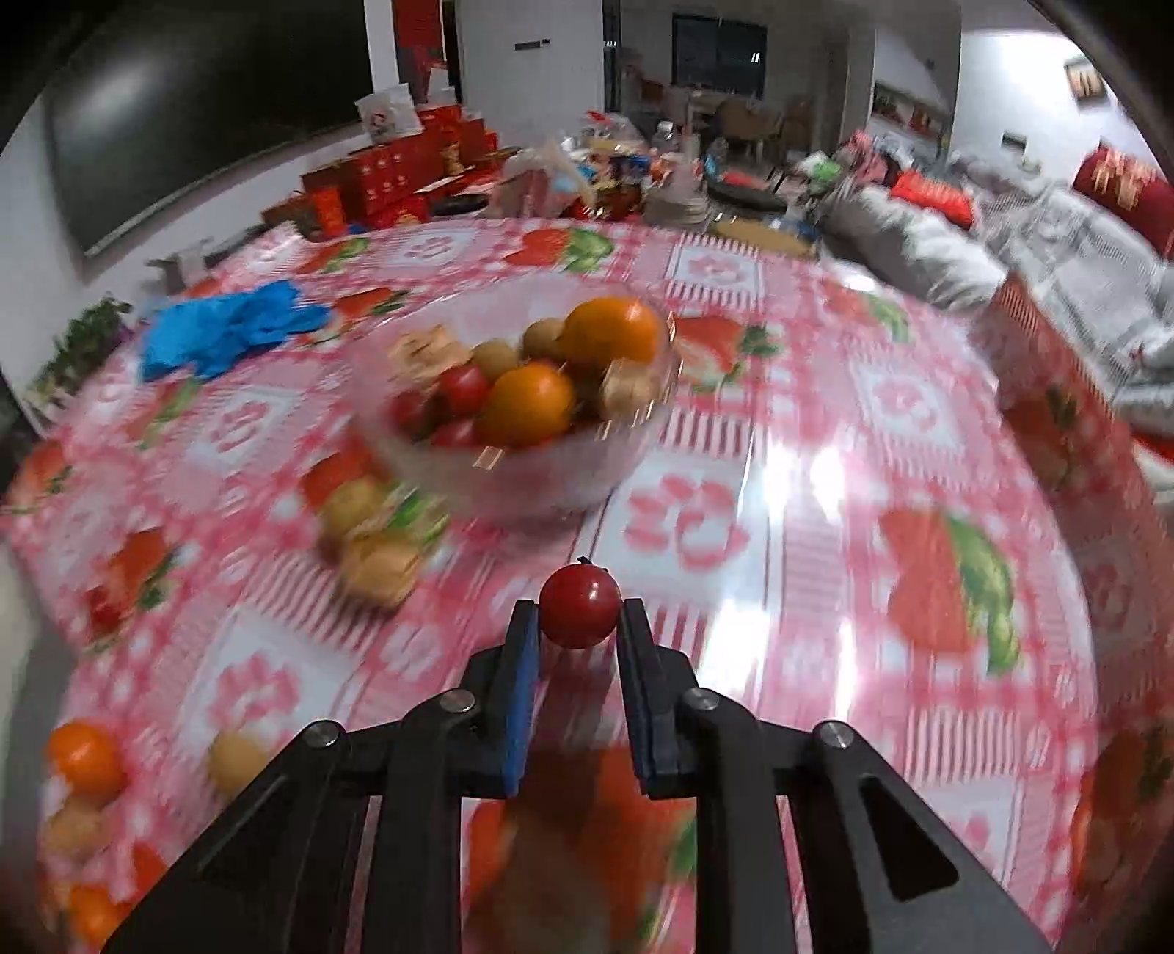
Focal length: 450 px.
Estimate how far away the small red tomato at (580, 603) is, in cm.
11.8
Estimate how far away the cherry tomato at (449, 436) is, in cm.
16.0
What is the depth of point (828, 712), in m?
0.117
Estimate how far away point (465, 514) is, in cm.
16.8
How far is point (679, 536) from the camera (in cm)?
16.1
